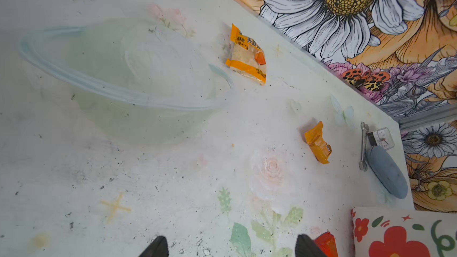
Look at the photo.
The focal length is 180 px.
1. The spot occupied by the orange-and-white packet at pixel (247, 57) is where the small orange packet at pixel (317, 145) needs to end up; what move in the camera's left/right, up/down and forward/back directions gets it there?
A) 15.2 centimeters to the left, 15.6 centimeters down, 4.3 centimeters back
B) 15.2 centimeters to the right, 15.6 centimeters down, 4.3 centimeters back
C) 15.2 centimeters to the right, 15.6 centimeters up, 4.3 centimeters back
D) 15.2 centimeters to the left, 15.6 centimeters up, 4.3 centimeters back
D
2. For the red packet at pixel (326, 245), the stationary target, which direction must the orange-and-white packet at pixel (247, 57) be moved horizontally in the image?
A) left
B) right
B
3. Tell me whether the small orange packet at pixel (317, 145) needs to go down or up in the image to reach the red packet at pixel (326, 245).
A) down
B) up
A
